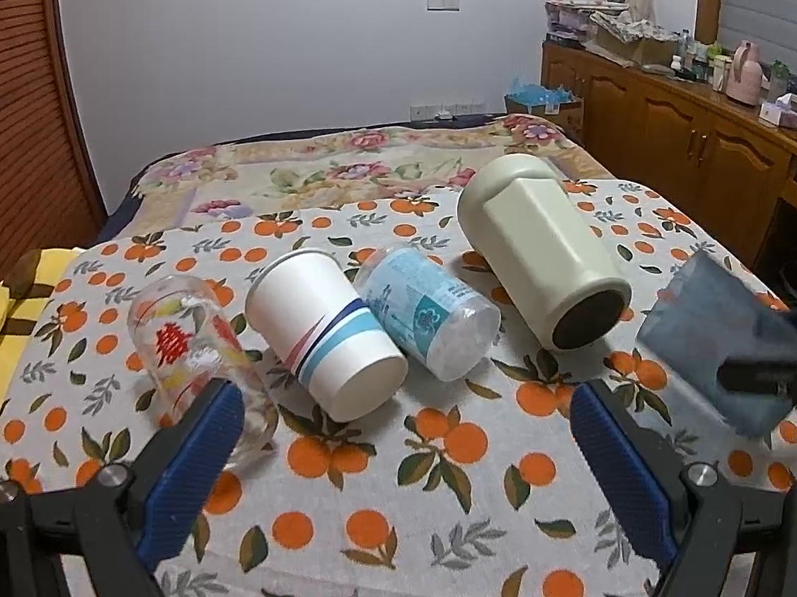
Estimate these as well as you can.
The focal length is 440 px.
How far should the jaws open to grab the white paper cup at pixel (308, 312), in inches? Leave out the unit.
2.2
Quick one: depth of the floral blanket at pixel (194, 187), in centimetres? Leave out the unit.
104.5
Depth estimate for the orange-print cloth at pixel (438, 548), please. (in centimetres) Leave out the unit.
17.3
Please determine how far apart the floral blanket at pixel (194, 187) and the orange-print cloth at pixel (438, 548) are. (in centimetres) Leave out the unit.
110.2
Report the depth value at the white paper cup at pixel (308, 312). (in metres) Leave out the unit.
0.226
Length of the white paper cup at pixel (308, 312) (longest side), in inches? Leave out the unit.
4.0
